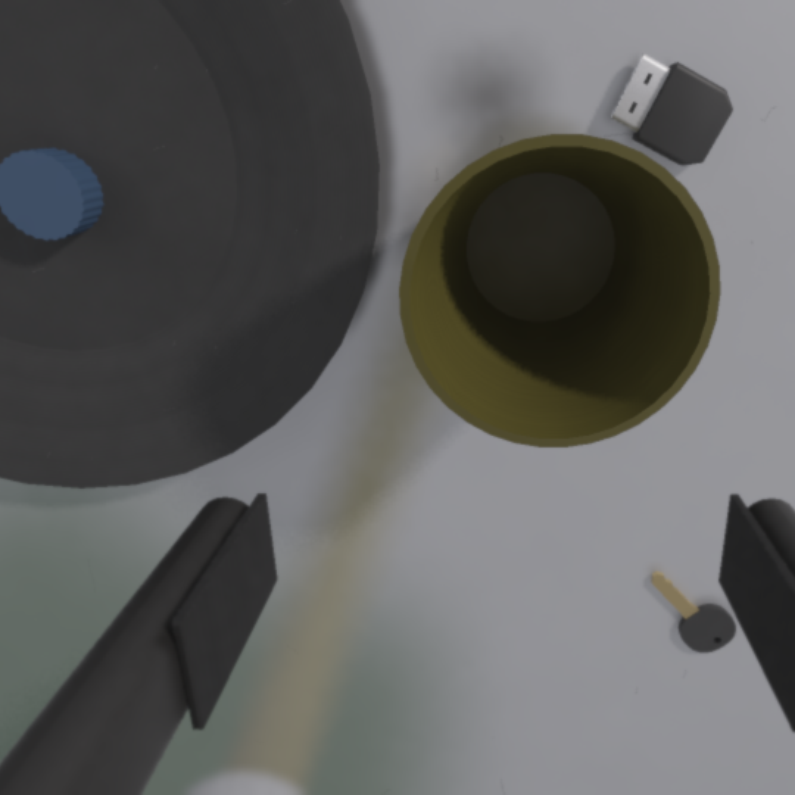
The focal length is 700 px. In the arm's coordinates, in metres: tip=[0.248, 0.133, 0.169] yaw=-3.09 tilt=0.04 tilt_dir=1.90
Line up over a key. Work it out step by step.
Key: pixel (698, 619)
Where the gripper would land: (493, 322)
Gap right in the image ≈ 0.100 m
Gap up in the image ≈ -0.155 m
Image right, in the arm's axes = (cos(yaw), sin(yaw)) = (cos(-3.09), sin(-3.09)) = (-0.999, -0.052)
Image up, in the arm's axes = (-sin(yaw), cos(yaw)) = (0.052, -0.999)
Move = gap right × image right + gap up × image up = 0.100 × (-0.999, -0.052) + (-0.155) × (0.052, -0.999) = (-0.108, 0.150) m
Target = tip + move = (0.248, 0.133) + (-0.108, 0.150) = (0.140, 0.283) m
Length of the move = √((-0.108)² + 0.150²) = 0.185 m
Already lined up (within 0.02 m)? 0.185 ≥ 0.02, so no
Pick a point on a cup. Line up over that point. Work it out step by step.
Cup: pixel (560, 290)
Where the gripper would land: (493, 322)
Gap right in the image ≈ 0.026 m
Gap up in the image ≈ 0.009 m
Image right, in the arm's axes = (cos(yaw), sin(yaw)) = (cos(-3.09), sin(-3.09)) = (-0.999, -0.052)
Image up, in the arm's axes = (-sin(yaw), cos(yaw)) = (0.052, -0.999)
Move = gap right × image right + gap up × image up = 0.026 × (-0.999, -0.052) + 0.009 × (0.052, -0.999) = (-0.026, -0.010) m
Target = tip + move = (0.248, 0.133) + (-0.026, -0.010) = (0.222, 0.123) m
Length of the move = √((-0.026)² + (-0.010)²) = 0.028 m
Already lined up (within 0.02 m)? 0.028 ≥ 0.02, so no
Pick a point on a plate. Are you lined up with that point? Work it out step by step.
Plate: pixel (178, 236)
Where the gripper would land: (493, 322)
Gap right in the image ≈ -0.122 m
Gap up in the image ≈ 0.030 m
Image right, in the arm's axes = (cos(yaw), sin(yaw)) = (cos(-3.09), sin(-3.09)) = (-0.999, -0.052)
Image up, in the arm's axes = (-sin(yaw), cos(yaw)) = (0.052, -0.999)
Move = gap right × image right + gap up × image up = -0.122 × (-0.999, -0.052) + 0.030 × (0.052, -0.999) = (0.123, -0.024) m
Target = tip + move = (0.248, 0.133) + (0.123, -0.024) = (0.371, 0.109) m
Length of the move = √(0.123² + (-0.024)²) = 0.125 m
Lined up (within 0.02 m)? 0.125 ≥ 0.02, so no
